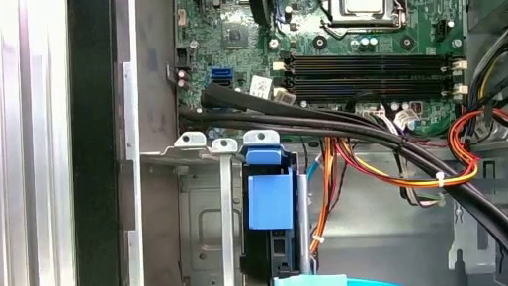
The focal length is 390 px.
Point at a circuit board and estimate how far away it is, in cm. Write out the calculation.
Location: (219, 36)
Edge pixels: (176, 26), (461, 21)
Size in the image = √((461 - 176)² + (26 - 21)²) = 285 px
Physical size ≈ 24.3 cm
Distance = focal length · physical size / size in the image = 390 · 24.3 / 285 = 33.3 cm
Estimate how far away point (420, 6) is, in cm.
33.4
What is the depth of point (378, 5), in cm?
32.6
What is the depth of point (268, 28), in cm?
32.0
